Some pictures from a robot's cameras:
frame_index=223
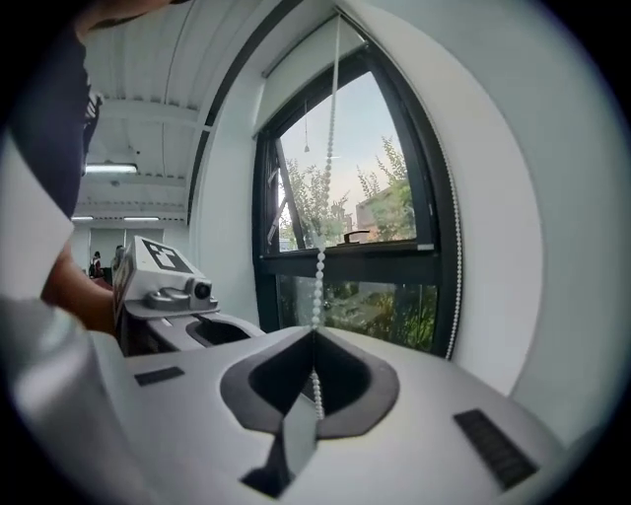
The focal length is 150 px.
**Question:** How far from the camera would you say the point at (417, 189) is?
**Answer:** Roughly 10.3 in from the viewpoint.

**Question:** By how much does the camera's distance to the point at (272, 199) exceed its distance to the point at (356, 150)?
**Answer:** Something like 10.7 in.

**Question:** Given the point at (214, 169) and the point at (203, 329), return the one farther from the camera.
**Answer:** The point at (214, 169) is further.

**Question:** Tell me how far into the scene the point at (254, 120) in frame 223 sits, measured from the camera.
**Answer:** Looks like 27.4 in.

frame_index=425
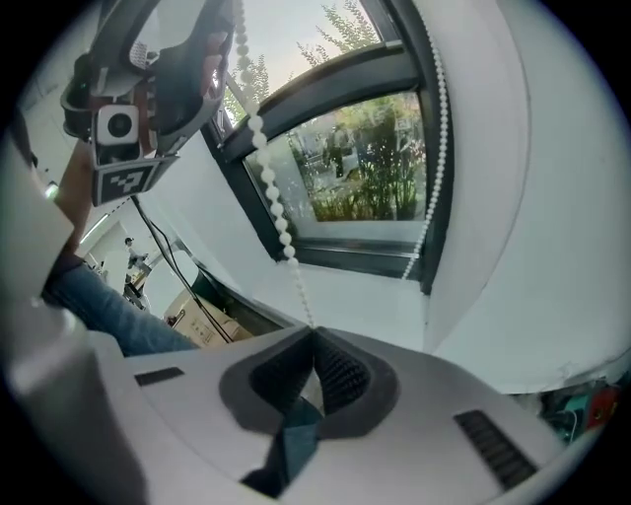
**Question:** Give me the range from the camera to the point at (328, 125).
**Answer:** The point at (328, 125) sits about 17.2 in away.

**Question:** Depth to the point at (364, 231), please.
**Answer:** Depth: 27.3 in.

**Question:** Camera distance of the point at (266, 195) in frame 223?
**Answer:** Its depth is about 28.7 in.

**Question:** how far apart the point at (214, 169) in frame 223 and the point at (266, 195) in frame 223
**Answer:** It's about 11.5 in.

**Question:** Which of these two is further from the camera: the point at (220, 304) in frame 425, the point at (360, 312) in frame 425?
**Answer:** The point at (220, 304) in frame 425 is deeper.

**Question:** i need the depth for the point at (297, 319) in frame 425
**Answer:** 21.9 in.

